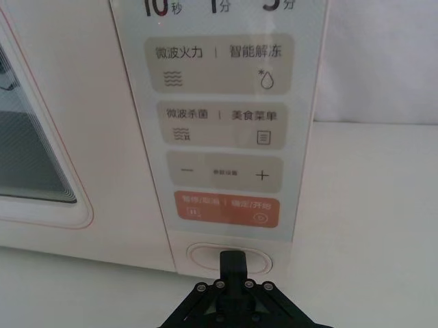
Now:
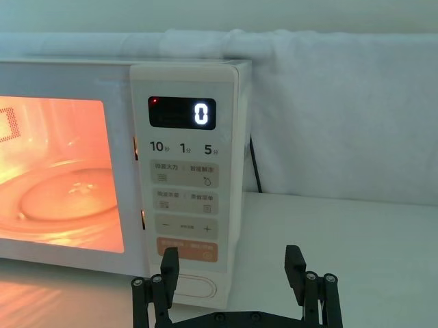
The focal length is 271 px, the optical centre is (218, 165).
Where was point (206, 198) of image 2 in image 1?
[262, 117]
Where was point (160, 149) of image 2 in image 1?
[162, 10]
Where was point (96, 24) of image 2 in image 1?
out of view
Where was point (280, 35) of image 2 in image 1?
out of view
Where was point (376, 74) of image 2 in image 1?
out of view
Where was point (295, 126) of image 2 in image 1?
[363, 19]
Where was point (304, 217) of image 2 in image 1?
[369, 150]
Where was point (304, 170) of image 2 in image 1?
[368, 87]
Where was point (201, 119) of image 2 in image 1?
out of view
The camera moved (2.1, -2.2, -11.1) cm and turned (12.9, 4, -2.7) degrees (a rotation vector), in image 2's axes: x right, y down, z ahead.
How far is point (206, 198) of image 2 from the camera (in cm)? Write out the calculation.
Same point in image 1: (262, 117)
Lens distortion: small
With the camera's turn undone = (262, 117) rotated by (-12.9, -4, 2.7) degrees = (243, 180)
Shift in x = 243 - 206 = 37 px
Pixels from centre = 243 - 218 = 25 px
Depth = (focal length * move right - pixels from centre * move ahead) / shift = (271 * 2.1 - 25 * (-11.1)) / 37 = (569.1 - (-277.5)) / 37 = 846.6 / 37 = 22.9 cm
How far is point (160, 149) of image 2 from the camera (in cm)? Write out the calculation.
Same point in image 1: (162, 10)
Lens distortion: small
With the camera's turn undone = (162, 10) rotated by (-12.9, -4, 2.7) degrees = (154, 79)
Shift in y = 79 - 149 = -70 px
Pixels from centre = 79 - 165 = -86 px
Depth = (focal length * move down - pixels from centre * move ahead) / shift = (271 * (-2.2) - (-86) * (-11.1)) / (-70) = (-596.2 - 954.6) / (-70) = -1550.8 / (-70) = 22.2 cm
